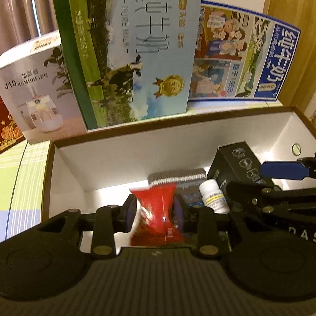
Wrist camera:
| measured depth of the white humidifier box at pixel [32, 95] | 22.9 cm. |
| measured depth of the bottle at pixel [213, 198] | 21.4 cm. |
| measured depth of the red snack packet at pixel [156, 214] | 13.2 cm. |
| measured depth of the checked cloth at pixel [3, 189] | 24.5 cm. |
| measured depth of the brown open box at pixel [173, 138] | 20.3 cm. |
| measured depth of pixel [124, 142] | 19.1 cm. |
